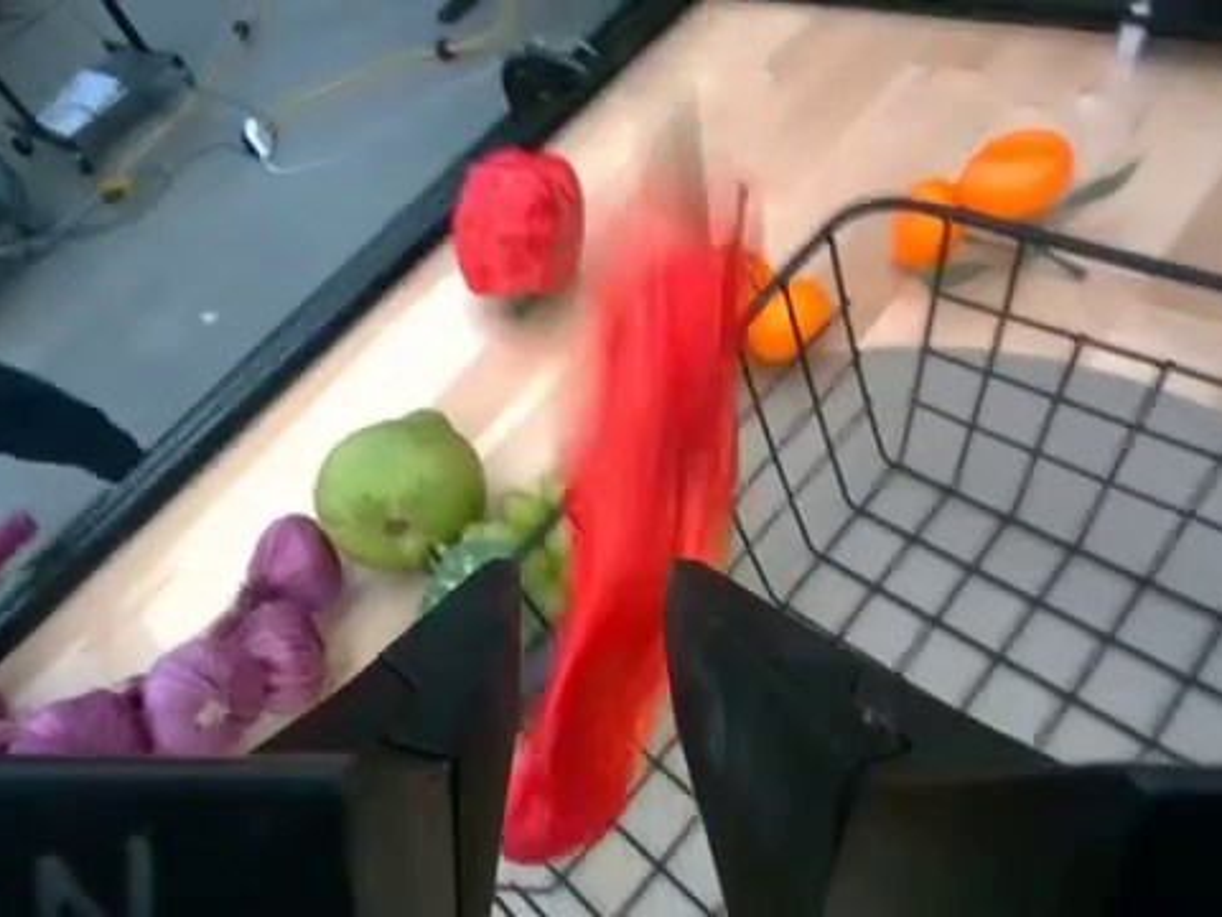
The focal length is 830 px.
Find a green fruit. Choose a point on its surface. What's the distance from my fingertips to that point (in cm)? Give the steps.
Where the fingertips would meet: at (587, 611), depth ≈ 11.0 cm
Green fruit: at (398, 495), depth ≈ 37.9 cm
Ahead = object depth - fingertip depth = 37.9 - 11.0 = 26.9 cm
Right of the fingertips ≈ -6.2 cm
Down from the fingertips ≈ -0.6 cm
Straight-line distance = √(ahead² + right² + down²) = √(26.9² + (-6.2)² + (-0.6)²) = 27.6 cm
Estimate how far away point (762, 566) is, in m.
0.363
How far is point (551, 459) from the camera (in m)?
0.439
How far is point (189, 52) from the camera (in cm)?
371.1
